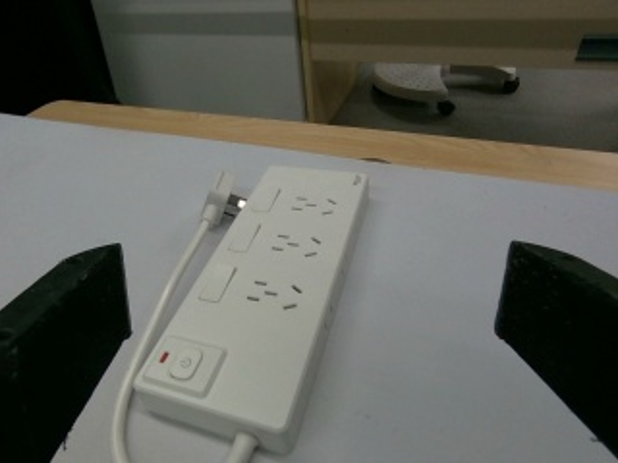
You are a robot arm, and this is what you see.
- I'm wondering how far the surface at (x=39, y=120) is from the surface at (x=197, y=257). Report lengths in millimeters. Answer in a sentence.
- The real-world distance between the surface at (x=197, y=257) and the surface at (x=39, y=120) is approximately 400 mm.
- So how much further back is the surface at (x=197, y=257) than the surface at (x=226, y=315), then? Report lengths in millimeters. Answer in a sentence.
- The offset in depth of the surface at (x=197, y=257) relative to the surface at (x=226, y=315) is 74 mm.
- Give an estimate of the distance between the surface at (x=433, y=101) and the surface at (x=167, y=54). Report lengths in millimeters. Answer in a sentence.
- The distance of the surface at (x=433, y=101) from the surface at (x=167, y=54) is about 1113 mm.
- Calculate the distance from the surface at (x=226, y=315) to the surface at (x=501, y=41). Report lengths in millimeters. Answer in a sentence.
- The estimated distance from the surface at (x=501, y=41) to the surface at (x=226, y=315) is 1358 mm.
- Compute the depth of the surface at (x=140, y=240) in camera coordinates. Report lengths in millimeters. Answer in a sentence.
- The surface at (x=140, y=240) appears at a camera distance of 335 mm.
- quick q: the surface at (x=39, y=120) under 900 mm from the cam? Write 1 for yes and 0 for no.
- 1
